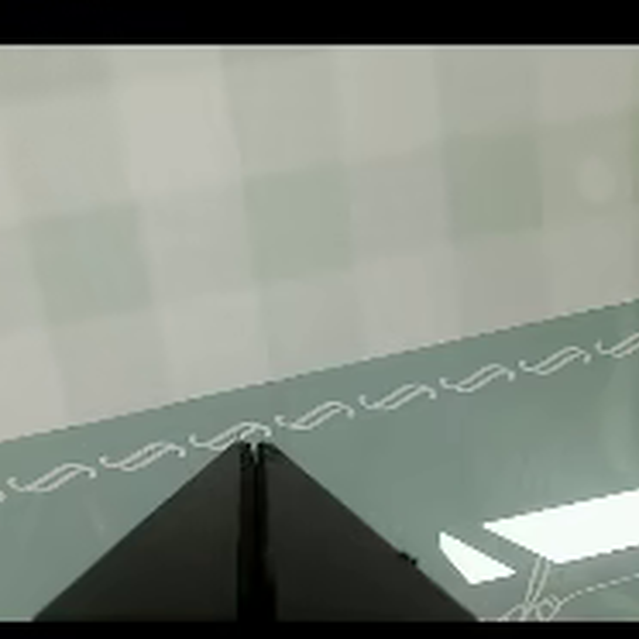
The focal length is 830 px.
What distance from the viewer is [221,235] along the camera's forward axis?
303mm

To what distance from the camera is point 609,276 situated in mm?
348

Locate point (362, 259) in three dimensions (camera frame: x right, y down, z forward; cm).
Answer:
(1.6, -2.3, 31.9)

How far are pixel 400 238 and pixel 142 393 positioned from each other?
0.377 feet

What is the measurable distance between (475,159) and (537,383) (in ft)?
0.322

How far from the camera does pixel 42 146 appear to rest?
11.03 inches

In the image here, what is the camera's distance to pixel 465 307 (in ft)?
1.099

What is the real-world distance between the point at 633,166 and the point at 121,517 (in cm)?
24.6

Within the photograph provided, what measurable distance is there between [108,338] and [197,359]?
34mm

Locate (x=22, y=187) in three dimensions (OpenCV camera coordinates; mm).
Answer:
(-103, -46, 281)

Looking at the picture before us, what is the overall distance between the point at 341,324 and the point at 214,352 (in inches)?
1.99

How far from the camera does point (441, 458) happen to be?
34.8 centimetres

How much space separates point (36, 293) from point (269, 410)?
99 mm

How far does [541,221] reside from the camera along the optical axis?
334 millimetres

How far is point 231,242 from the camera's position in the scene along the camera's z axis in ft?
0.999

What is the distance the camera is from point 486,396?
34.7 cm

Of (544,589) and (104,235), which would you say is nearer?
(104,235)

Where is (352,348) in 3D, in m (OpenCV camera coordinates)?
(0.013, 0.012, 0.327)

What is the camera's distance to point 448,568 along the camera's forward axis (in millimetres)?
362
